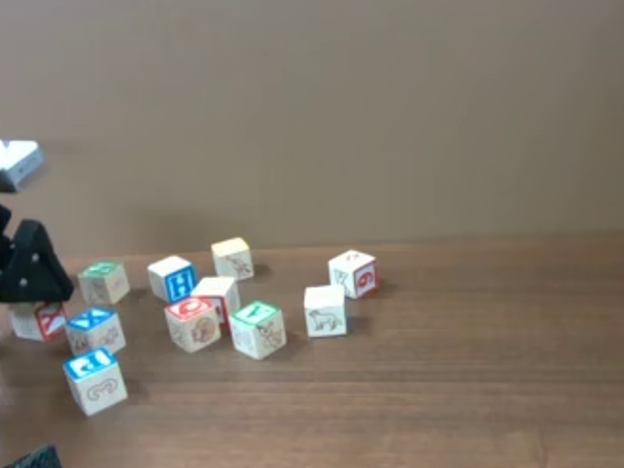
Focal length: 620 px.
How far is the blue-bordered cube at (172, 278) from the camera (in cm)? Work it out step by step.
True size ≈ 4.0 cm
Edges: (153, 288), (194, 268)
Apparent size = sqrt((194 - 153)^2 + (288 - 268)^2) = 46 px
Distance from the camera = focal length * true size / apparent size = 620 * 4.0 / 46 = 53.9 cm
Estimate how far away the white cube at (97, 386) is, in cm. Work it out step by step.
True size ≈ 4.0 cm
Edges: (84, 353), (106, 408)
Apparent size = sqrt((106 - 84)^2 + (408 - 353)^2) = 59 px
Distance from the camera = focal length * true size / apparent size = 620 * 4.0 / 59 = 42.0 cm
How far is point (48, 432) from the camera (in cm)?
40.2
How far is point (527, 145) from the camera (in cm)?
58.0
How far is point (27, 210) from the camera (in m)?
0.653
